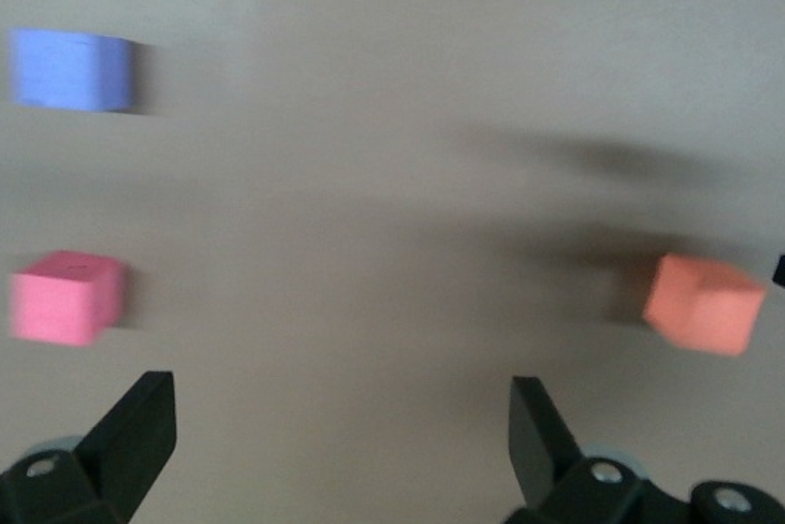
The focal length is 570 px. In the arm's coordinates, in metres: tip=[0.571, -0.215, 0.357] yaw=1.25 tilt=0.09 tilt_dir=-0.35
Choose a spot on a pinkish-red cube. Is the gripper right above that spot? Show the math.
Pinkish-red cube: at (66, 295)
Spot straight below the gripper: (368, 190)
Error right in the image ≈ -0.252 m
Error up in the image ≈ -0.074 m
Image right, in the arm's axes = (cos(yaw), sin(yaw)) = (cos(1.25), sin(1.25)) = (0.315, 0.949)
Image up, in the arm's axes = (-sin(yaw), cos(yaw)) = (-0.949, 0.315)
Move = error right × image right + error up × image up = -0.252 × (0.315, 0.949) + (-0.074) × (-0.949, 0.315) = (-0.009, -0.262) m
Goal = tip + move = (0.571, -0.215) + (-0.009, -0.262) = (0.562, -0.477) m
Distance to move = √((-0.009)² + (-0.262)²) = 0.262 m
Lined up (within 0.02 m)? 0.262 ≥ 0.02, so no
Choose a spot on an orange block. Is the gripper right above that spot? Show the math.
Orange block: at (705, 303)
Spot straight below the gripper: (368, 190)
Error right in the image ≈ 0.277 m
Error up in the image ≈ -0.089 m
Image right, in the arm's axes = (cos(yaw), sin(yaw)) = (cos(1.25), sin(1.25)) = (0.315, 0.949)
Image up, in the arm's axes = (-sin(yaw), cos(yaw)) = (-0.949, 0.315)
Move = error right × image right + error up × image up = 0.277 × (0.315, 0.949) + (-0.089) × (-0.949, 0.315) = (0.172, 0.235) m
Goal = tip + move = (0.571, -0.215) + (0.172, 0.235) = (0.743, 0.020) m
Distance to move = √(0.172² + 0.235²) = 0.291 m
Lined up (within 0.02 m)? 0.291 ≥ 0.02, so no
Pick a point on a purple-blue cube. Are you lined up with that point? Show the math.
Purple-blue cube: at (62, 69)
Spot straight below the gripper: (368, 190)
Error right in the image ≈ -0.230 m
Error up in the image ≈ 0.110 m
Image right, in the arm's axes = (cos(yaw), sin(yaw)) = (cos(1.25), sin(1.25)) = (0.315, 0.949)
Image up, in the arm's axes = (-sin(yaw), cos(yaw)) = (-0.949, 0.315)
Move = error right × image right + error up × image up = -0.230 × (0.315, 0.949) + 0.110 × (-0.949, 0.315) = (-0.177, -0.184) m
Goal = tip + move = (0.571, -0.215) + (-0.177, -0.184) = (0.394, -0.399) m
Distance to move = √((-0.177)² + (-0.184)²) = 0.255 m
Lined up (within 0.02 m)? 0.255 ≥ 0.02, so no
